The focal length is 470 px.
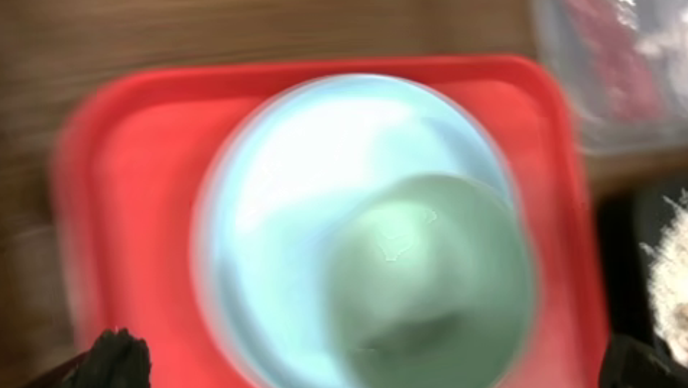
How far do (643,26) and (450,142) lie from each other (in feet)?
0.63

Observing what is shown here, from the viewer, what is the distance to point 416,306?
0.27m

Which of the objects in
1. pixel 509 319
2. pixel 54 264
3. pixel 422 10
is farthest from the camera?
pixel 422 10

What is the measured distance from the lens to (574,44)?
325 millimetres

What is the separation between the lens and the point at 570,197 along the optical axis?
0.31 meters

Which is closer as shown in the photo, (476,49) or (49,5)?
(49,5)

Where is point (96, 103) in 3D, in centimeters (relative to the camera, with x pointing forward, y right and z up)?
(22.3, -11.4, 4.2)

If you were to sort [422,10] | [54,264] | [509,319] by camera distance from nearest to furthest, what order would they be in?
[54,264] → [509,319] → [422,10]

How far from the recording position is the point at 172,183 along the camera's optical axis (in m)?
0.24

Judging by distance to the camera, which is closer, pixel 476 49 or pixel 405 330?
pixel 405 330

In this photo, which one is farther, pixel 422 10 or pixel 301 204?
pixel 422 10

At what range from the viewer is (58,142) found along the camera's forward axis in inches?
9.03

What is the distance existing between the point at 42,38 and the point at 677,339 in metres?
0.45

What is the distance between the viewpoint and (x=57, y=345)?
0.732 ft

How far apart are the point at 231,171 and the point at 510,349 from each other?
0.17m

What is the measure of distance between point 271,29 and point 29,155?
0.441 ft

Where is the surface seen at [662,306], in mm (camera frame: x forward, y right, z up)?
(336, 241, -85)

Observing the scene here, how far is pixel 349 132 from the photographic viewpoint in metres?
0.27

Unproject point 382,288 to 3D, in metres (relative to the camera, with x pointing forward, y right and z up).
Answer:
(0.268, 0.022, -0.054)

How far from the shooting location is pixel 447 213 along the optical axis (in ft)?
0.90

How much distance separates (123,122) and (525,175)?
0.24 m

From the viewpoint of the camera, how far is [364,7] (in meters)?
0.28

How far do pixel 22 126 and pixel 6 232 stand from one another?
49 millimetres
